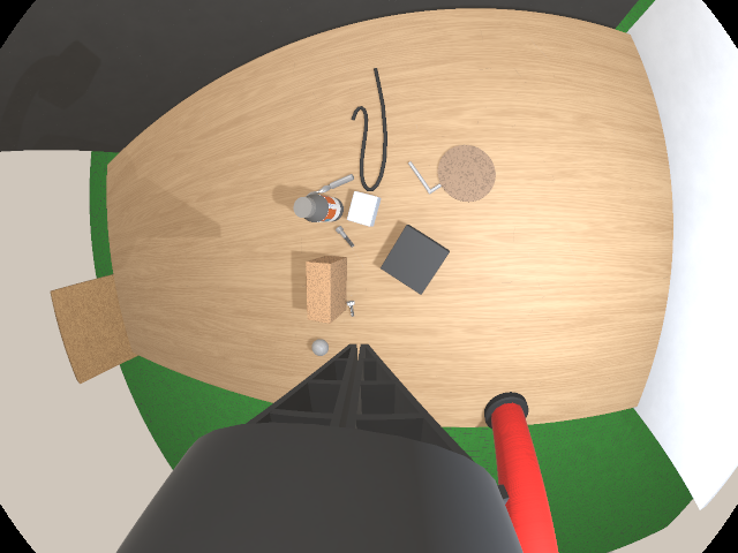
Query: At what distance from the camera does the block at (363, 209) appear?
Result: Approx. 420 millimeters
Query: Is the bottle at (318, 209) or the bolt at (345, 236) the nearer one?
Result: The bottle
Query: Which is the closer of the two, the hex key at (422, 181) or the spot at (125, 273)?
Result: The hex key at (422, 181)
